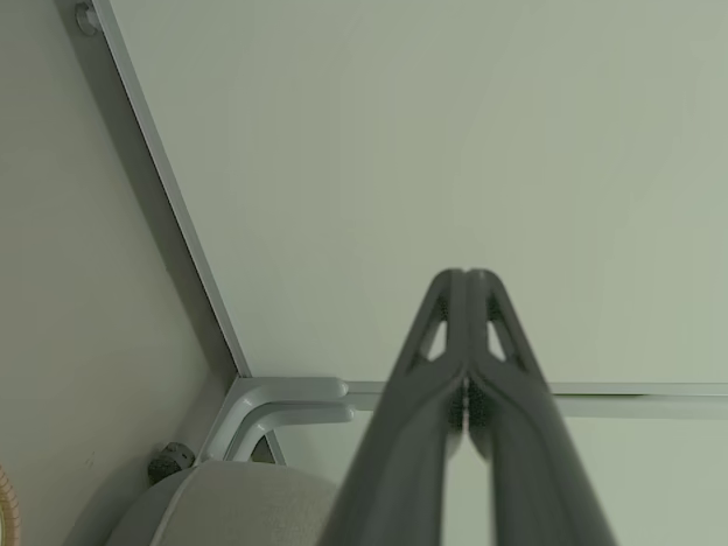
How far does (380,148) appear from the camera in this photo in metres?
0.685

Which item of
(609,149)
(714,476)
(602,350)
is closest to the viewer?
(609,149)

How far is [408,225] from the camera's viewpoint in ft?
2.434

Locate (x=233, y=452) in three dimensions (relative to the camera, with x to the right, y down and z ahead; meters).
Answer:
(-0.205, 0.289, 0.965)

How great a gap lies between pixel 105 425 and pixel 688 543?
1.047 m

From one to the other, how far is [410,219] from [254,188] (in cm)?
20.3

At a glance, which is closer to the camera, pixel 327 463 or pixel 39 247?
pixel 39 247

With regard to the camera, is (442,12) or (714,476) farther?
(714,476)

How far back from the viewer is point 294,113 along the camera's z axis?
0.679 metres

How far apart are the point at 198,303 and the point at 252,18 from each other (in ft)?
1.644

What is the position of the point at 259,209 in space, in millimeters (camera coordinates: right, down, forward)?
(-133, -85, 772)

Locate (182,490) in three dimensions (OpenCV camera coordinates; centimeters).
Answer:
(-21.4, 26.1, 72.4)

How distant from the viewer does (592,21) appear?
0.545 metres

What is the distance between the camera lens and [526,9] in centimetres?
55.4

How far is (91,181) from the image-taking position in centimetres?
74.2

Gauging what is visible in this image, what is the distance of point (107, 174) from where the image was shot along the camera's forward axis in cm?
76.9

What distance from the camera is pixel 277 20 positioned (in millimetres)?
617

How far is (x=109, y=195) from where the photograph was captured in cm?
77.4

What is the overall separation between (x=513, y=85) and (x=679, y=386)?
539 millimetres

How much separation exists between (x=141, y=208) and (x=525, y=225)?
0.529 m

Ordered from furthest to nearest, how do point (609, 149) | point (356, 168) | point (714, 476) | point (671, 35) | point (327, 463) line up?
point (327, 463)
point (714, 476)
point (356, 168)
point (609, 149)
point (671, 35)

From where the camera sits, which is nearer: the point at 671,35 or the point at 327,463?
the point at 671,35

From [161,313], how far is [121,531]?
0.297 metres
